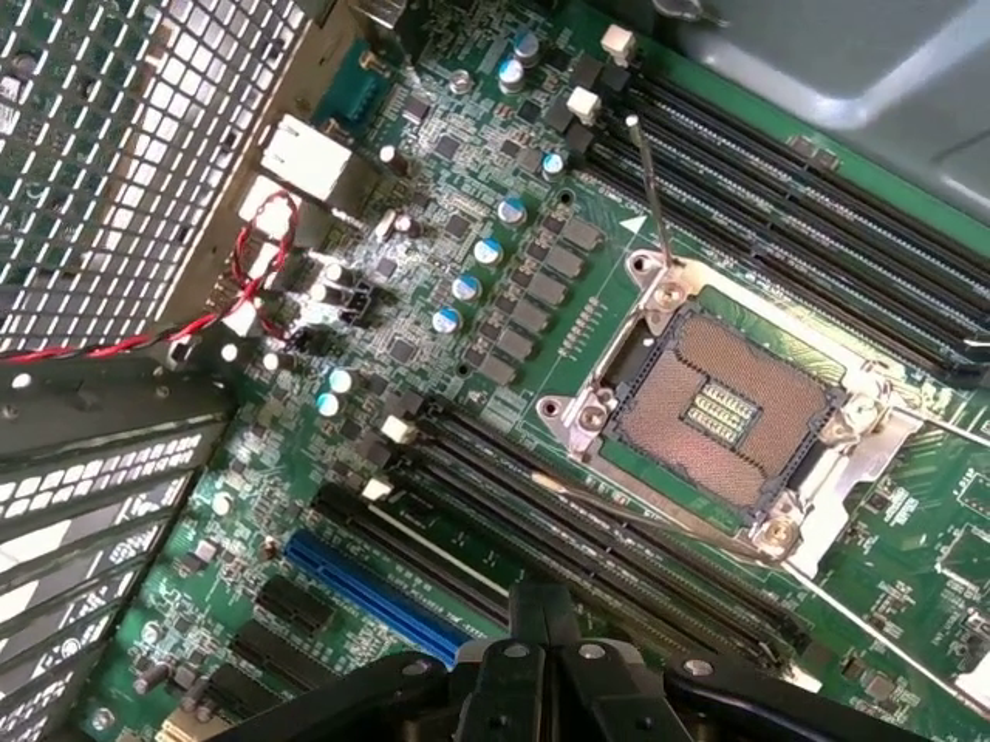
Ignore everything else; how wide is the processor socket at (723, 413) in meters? 0.059
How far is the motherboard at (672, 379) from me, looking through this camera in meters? 0.198
